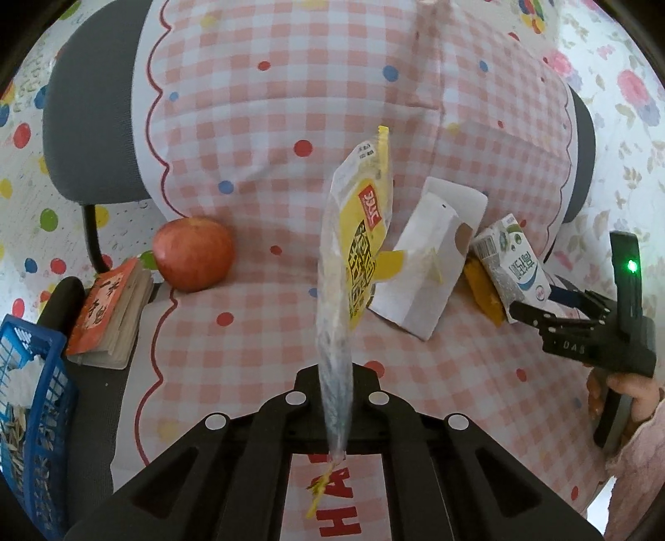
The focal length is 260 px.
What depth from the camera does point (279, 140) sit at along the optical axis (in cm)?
18.1

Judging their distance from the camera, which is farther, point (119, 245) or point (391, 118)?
point (119, 245)

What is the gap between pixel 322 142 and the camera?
18.6cm

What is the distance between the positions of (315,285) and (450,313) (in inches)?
5.17

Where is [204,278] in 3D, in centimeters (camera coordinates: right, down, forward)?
(-11.9, -0.5, 21.5)

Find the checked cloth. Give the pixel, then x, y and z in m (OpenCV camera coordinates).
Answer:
(258, 104), at (-0.060, -0.141, 0.160)

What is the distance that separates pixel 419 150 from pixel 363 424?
0.769 ft

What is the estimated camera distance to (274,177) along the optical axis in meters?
0.205

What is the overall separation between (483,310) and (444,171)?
0.493 ft

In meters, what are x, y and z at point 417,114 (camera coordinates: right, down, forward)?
(0.075, -0.154, 0.188)

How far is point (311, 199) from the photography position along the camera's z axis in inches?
8.84

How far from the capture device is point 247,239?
257 millimetres

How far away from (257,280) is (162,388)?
138 mm

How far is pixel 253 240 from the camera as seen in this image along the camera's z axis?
259mm

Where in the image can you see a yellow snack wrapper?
(362, 237)

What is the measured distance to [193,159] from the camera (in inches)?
7.04

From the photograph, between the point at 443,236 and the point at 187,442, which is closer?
the point at 187,442

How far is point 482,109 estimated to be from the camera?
19.1 cm
